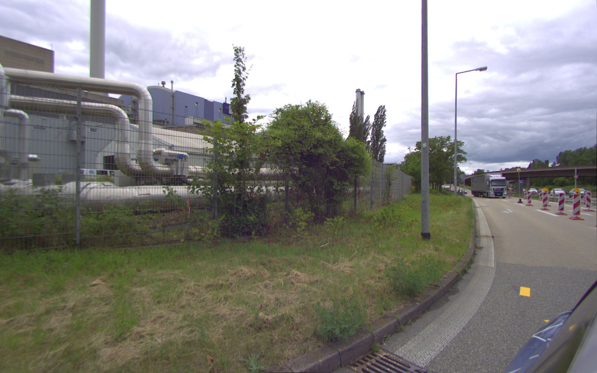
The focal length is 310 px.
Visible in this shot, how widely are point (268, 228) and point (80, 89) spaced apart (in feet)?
16.0

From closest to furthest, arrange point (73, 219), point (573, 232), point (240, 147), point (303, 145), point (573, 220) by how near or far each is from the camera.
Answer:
1. point (73, 219)
2. point (240, 147)
3. point (303, 145)
4. point (573, 232)
5. point (573, 220)

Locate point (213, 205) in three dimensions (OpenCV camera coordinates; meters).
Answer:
(-1.78, 0.49, 6.80)

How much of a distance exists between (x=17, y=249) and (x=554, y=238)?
42.0 ft

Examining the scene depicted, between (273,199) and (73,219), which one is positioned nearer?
(73,219)

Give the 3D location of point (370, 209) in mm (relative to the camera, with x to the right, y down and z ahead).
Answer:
(3662, 1228, 14900)

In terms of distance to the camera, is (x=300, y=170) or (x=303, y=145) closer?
(x=303, y=145)

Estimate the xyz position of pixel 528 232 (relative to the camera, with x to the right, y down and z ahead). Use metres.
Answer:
(8.00, 1.62, 10.55)

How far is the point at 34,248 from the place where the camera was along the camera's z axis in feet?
15.7

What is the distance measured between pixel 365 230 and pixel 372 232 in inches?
11.3

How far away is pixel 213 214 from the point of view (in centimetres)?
680

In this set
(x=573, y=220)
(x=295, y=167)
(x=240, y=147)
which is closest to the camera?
(x=240, y=147)

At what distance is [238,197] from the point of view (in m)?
7.34

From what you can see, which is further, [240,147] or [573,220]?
[573,220]

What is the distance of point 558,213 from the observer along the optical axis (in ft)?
58.0

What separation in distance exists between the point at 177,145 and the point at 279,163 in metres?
3.06

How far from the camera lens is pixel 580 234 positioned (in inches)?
392

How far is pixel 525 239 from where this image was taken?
9122mm

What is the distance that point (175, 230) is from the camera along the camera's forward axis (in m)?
5.97

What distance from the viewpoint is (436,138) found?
5815cm

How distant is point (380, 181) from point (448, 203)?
29.4 feet

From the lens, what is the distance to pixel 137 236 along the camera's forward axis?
5.61 meters

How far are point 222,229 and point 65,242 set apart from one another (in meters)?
2.87
